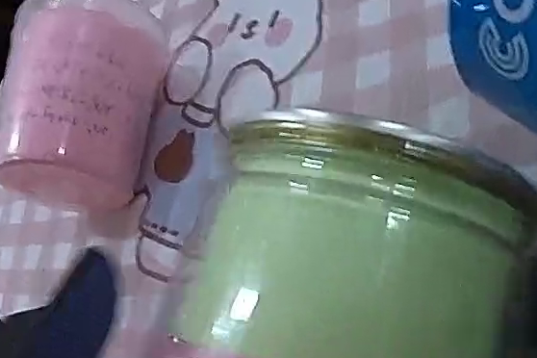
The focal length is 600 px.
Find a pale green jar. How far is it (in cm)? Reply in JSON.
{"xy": [367, 250], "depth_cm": 8.4}
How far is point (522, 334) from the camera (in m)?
0.103
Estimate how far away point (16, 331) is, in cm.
8.3
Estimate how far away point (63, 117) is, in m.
0.187
